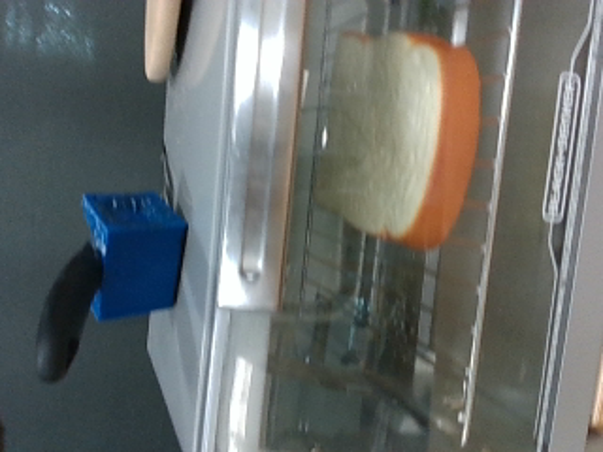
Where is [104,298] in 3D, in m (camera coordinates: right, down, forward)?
(-0.100, 0.035, 0.279)

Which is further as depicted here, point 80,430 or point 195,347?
point 80,430

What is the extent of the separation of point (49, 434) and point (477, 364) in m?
0.565

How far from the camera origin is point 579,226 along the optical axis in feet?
0.877

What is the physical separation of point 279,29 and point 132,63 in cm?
39.4

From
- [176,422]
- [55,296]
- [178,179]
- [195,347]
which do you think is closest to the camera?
[55,296]

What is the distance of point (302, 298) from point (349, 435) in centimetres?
17.7

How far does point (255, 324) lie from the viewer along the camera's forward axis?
23.5 cm

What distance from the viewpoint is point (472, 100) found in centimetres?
25.6

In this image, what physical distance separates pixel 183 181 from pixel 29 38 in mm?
293

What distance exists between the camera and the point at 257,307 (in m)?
0.188

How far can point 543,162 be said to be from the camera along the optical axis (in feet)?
0.859

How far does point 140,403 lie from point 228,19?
56.2cm

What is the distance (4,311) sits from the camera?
580 mm

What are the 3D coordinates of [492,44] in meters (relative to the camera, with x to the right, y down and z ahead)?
(0.083, -0.082, 0.265)

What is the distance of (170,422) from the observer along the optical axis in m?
0.704

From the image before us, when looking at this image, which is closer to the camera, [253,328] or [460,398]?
[253,328]

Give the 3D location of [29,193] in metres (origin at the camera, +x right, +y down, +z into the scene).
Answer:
(-0.265, -0.030, 0.545)

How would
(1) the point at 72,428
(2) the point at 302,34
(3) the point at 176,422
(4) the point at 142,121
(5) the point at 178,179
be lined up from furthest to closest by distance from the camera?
(1) the point at 72,428, (4) the point at 142,121, (5) the point at 178,179, (3) the point at 176,422, (2) the point at 302,34

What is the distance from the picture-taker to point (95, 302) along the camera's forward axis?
0.933 feet

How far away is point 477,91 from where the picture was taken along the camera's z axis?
0.844 ft

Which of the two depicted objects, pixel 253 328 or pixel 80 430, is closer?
pixel 253 328

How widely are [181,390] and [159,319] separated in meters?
0.086
